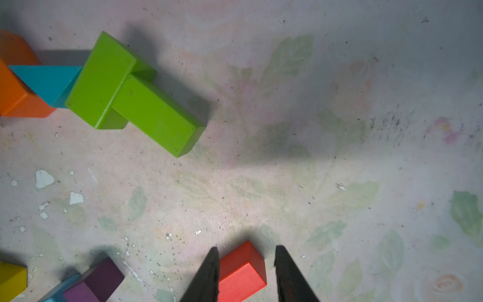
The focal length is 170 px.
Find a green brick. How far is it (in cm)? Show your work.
Pixel: (113, 61)
Edge pixels: (87, 122), (130, 50)
Apparent span = √((130 − 87)² + (122 − 50)²) = 84 px
True span ≈ 6.2 cm
Depth = focal length × true span ÷ apparent span = 170 × 6.2 ÷ 84 = 12.5 cm
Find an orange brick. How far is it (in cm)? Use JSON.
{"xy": [242, 265], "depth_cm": 15.3}
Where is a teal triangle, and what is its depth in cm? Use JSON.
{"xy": [51, 81], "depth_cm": 12.8}
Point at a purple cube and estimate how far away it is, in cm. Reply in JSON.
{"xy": [99, 281], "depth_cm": 16.8}
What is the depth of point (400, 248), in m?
0.178
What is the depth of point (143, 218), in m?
0.177
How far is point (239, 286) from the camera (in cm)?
15.5
